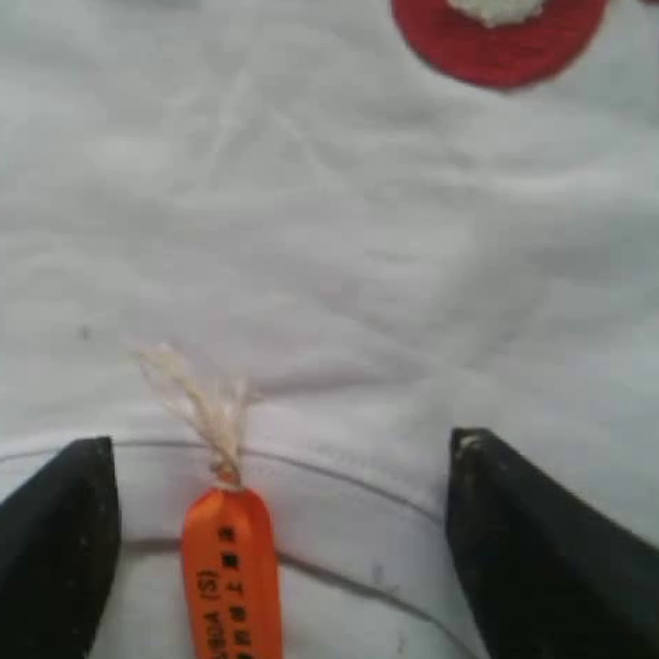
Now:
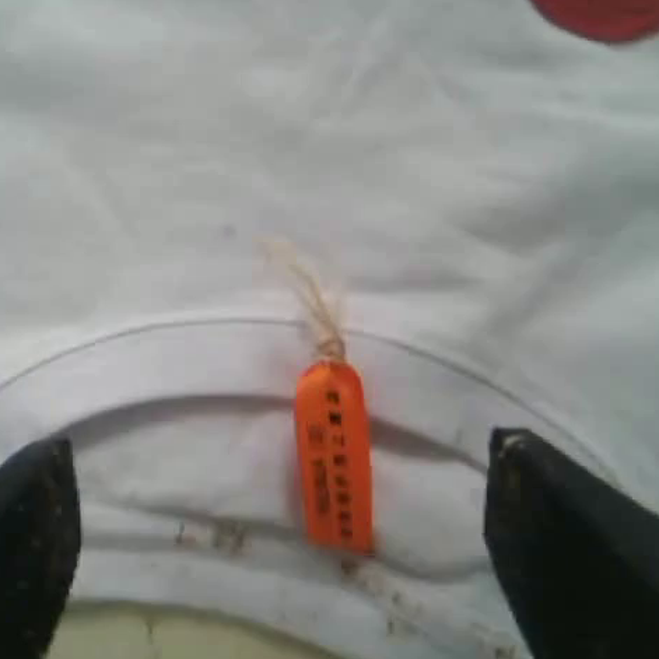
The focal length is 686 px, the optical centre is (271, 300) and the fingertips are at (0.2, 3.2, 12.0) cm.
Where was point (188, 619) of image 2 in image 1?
out of view
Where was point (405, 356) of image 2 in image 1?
[308, 476]
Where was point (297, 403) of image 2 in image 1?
[183, 544]
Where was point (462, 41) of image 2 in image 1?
[338, 98]
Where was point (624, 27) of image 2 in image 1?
[518, 71]
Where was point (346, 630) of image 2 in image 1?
out of view
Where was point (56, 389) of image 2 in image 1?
out of view
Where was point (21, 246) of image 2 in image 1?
out of view
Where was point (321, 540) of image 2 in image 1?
out of view
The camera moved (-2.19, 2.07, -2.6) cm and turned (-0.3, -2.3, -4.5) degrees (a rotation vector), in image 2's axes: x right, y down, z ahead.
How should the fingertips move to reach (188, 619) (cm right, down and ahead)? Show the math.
Same point in image 1: out of view, so can't triangulate
Estimated depth ≈ 17.2 cm
Right of the camera = (x - centre x) * depth / focal length = (188 - 271) * 17.2 / 686 = -2.1 cm
Down from the camera = (y - centre y) * depth / focal length = (619 - 300) * 17.2 / 686 = 8.0 cm
Offset = (right, down, depth) - fingertips = (-2.1, 8.0, 17.2) - (0.2, 3.2, 12.0) = (-2.3, 4.8, 5.2) cm
Is that point where the fingertips would close? no
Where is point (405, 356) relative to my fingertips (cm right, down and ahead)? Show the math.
Same point in image 1: (308, 476)
Lens distortion: small
Corrected for the turn = (308, 476) rotated by (0.3, 2.3, 4.5) degrees = (322, 476)
Disparity in y = 476 - 356 = 120 px
Pixels from centre = 476 - 300 = 176 px
Depth = (focal length * move down - pixels from centre * move ahead) / disparity = (686 * 2.07 - 176 * (-2.6)) / 120 = (1420.02 - (-457.6)) / 120 = 1877.62 / 120 = 15.6 cm
Right of the camera = (x - centre x) * depth / focal length = (405 - 271) * 15.6 / 686 = 3.0 cm
Down from the camera = (y - centre y) * depth / focal length = (356 - 300) * 15.6 / 686 = 1.3 cm
Offset = (right, down, depth) - fingertips = (3.0, 1.3, 15.6) - (0.2, 3.2, 12.0) = (2.8, -1.9, 3.6) cm
Is that point where the fingertips would close? no
